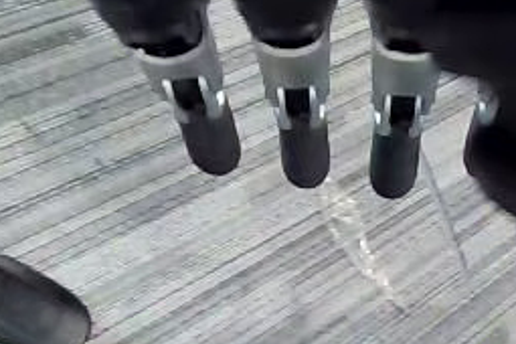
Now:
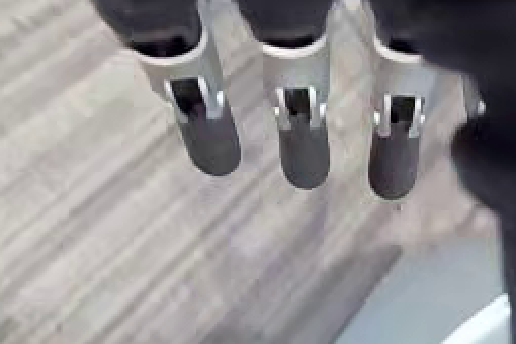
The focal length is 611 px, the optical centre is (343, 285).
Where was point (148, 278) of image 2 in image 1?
out of view
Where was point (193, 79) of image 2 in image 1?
on the gripper
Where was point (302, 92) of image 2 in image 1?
on the gripper
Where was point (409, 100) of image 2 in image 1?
on the gripper
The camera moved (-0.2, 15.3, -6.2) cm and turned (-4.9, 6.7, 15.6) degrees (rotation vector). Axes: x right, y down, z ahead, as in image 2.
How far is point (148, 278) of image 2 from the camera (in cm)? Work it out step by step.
Same point in image 1: out of view, so can't triangulate
Depth by eye: about 62.9 cm
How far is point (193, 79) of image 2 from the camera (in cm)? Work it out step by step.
Same point in image 1: it moves with the camera, so can't triangulate
Depth by eye: about 13.0 cm
